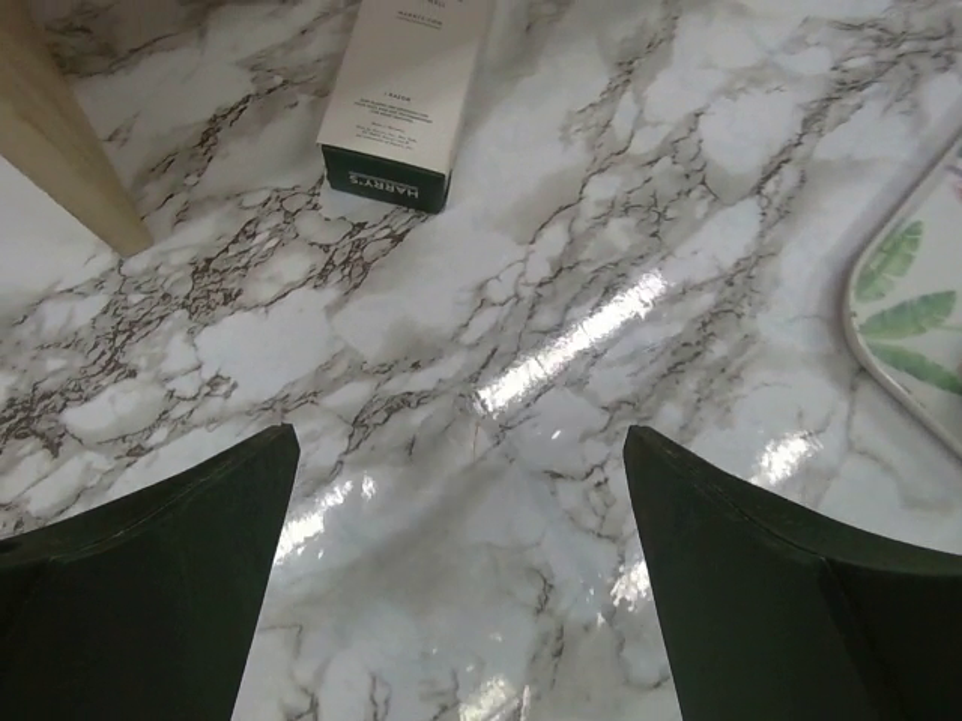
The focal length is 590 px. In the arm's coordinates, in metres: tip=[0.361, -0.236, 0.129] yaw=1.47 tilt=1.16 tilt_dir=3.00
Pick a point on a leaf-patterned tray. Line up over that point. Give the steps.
Leaf-patterned tray: at (904, 308)
Going straight down, the gripper lands at: (444, 481)
Gap right in the image ≈ 0.228 m
Gap up in the image ≈ 0.086 m
Image right, in the arm's axes = (cos(yaw), sin(yaw)) = (cos(1.47), sin(1.47)) = (0.101, 0.995)
Image up, in the arm's axes = (-sin(yaw), cos(yaw)) = (-0.995, 0.101)
Move = gap right × image right + gap up × image up = 0.228 × (0.101, 0.995) + 0.086 × (-0.995, 0.101) = (-0.063, 0.236) m
Target = tip + move = (0.361, -0.236) + (-0.063, 0.236) = (0.298, 0.000) m
Length of the move = √((-0.063)² + 0.236²) = 0.244 m
Already lined up (within 0.02 m)? 0.244 ≥ 0.02, so no
